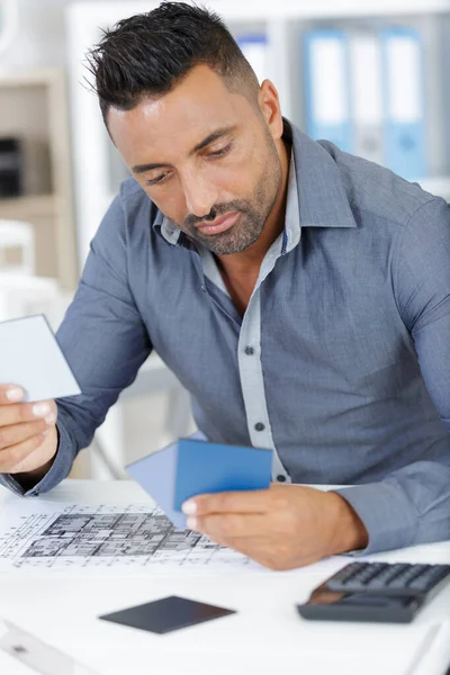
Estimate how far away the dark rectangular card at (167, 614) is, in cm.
105.4
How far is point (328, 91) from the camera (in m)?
3.54
